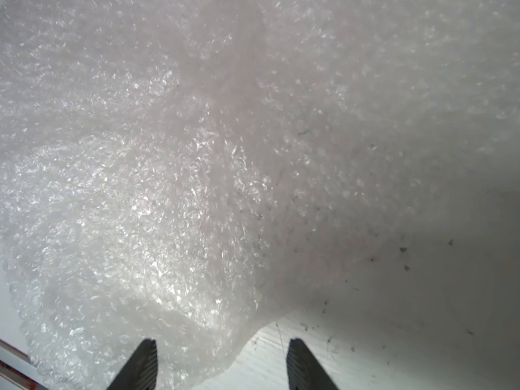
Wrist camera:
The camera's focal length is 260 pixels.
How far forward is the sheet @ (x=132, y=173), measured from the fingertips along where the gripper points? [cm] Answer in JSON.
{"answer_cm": 10.9}
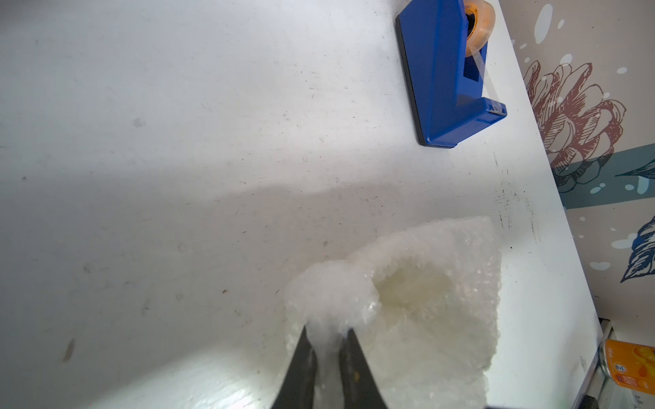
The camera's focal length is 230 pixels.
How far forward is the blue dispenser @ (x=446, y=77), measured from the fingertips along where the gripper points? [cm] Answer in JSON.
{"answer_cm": 18.8}
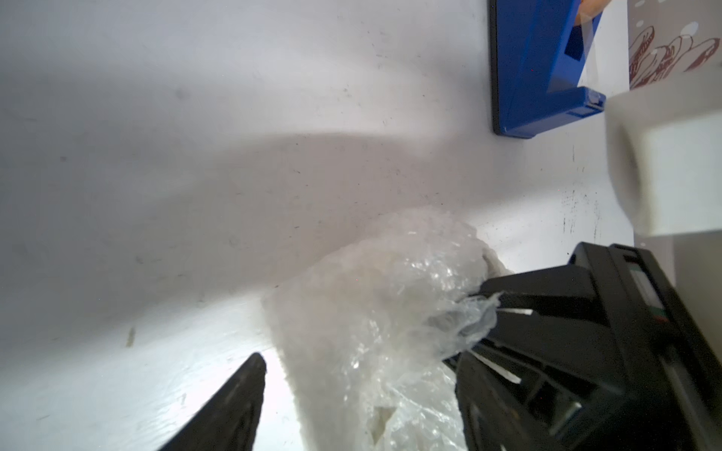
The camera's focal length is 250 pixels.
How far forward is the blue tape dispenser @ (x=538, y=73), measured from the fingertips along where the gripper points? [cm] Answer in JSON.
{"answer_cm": 17.1}
